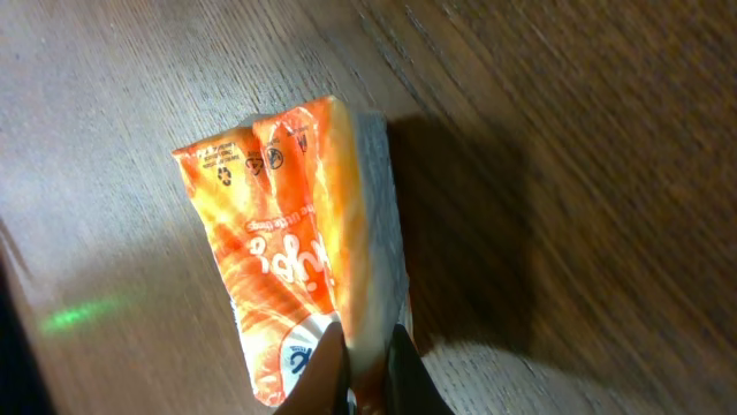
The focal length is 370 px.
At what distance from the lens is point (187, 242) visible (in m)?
0.152

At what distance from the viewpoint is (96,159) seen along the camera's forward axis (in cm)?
18.0

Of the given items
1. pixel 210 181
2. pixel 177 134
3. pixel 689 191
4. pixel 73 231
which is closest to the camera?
pixel 689 191

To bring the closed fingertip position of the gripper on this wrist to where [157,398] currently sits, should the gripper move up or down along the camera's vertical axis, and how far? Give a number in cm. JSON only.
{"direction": "down", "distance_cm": 5.8}

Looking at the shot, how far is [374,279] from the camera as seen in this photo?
0.077 metres

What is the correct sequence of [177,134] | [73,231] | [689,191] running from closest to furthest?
1. [689,191]
2. [177,134]
3. [73,231]

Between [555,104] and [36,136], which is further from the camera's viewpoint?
[36,136]

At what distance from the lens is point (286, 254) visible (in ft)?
0.292

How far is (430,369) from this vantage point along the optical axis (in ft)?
0.340

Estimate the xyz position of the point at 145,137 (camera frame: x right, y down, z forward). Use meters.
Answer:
(-0.093, -0.029, 0.158)

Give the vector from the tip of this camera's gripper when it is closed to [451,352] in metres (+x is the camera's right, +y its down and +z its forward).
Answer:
(0.023, 0.004, 0.005)

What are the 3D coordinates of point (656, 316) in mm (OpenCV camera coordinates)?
(60, 23, 76)

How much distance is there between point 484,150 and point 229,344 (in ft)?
0.394

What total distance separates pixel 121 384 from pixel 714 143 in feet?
0.838

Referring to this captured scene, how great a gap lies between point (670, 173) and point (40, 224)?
296mm

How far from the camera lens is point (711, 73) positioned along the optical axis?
0.068m

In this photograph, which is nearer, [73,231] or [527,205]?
[527,205]

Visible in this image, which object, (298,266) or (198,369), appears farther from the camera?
(198,369)

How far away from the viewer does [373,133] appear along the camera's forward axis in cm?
8.6

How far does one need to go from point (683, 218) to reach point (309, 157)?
0.243ft

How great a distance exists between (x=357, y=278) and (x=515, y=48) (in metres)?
0.062

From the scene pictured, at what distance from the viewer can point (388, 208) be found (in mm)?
91

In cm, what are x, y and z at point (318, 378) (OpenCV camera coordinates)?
(-0.8, 3.0, 6.5)

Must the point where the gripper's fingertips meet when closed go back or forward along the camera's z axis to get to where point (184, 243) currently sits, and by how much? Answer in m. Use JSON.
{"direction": "forward", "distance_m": 0.058}

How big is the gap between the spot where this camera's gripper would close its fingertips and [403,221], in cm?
3.3

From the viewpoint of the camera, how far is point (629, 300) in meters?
0.078

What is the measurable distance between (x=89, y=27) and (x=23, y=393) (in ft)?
0.826
